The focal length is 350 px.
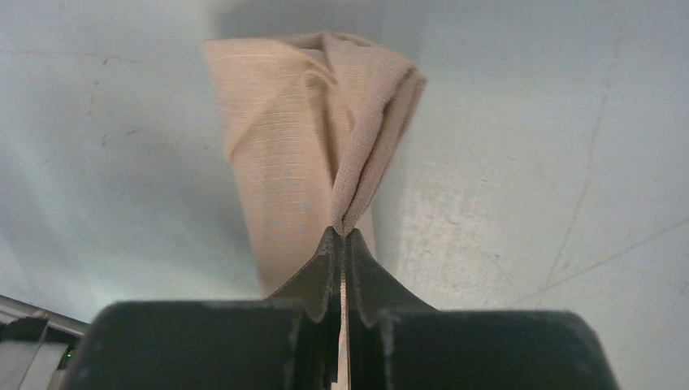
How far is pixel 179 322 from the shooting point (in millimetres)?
32

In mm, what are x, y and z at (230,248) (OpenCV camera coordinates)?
(-93, 42, 277)

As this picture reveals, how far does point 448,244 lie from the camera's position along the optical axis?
0.22m

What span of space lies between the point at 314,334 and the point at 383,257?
20.1 cm

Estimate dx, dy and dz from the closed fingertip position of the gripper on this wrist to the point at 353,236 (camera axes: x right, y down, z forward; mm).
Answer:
(4, -1, -19)

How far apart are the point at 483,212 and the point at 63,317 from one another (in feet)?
1.57

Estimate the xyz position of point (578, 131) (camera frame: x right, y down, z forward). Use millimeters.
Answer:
(115, -32, 173)

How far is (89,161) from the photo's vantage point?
27.4 cm

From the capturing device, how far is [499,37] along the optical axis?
16.3cm

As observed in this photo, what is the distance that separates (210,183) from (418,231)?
0.494ft

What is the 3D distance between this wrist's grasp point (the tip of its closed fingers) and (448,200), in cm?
8.7

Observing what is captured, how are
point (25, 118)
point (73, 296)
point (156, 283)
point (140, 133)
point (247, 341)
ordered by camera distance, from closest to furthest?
point (247, 341), point (140, 133), point (25, 118), point (156, 283), point (73, 296)

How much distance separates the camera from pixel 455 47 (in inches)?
6.69

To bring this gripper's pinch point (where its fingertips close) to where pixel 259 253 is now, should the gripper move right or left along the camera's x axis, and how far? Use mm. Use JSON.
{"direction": "left", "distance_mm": 64}

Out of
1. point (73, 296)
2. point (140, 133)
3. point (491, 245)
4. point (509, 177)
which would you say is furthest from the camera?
point (73, 296)

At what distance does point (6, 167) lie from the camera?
30.3 centimetres

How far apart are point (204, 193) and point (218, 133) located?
52 millimetres

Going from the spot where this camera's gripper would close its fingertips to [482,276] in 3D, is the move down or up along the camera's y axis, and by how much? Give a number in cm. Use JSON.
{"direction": "down", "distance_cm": 3.6}

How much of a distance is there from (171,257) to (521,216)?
0.908ft

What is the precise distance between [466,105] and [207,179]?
18.0 cm

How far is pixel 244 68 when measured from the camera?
18.4 centimetres

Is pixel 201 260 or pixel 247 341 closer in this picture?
pixel 247 341

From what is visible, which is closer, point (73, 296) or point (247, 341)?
point (247, 341)

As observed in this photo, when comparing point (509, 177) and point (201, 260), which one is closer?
point (509, 177)

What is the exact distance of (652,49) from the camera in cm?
15.0

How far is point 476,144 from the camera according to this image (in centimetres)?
18.9

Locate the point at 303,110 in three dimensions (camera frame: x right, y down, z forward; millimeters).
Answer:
(-24, -45, 188)
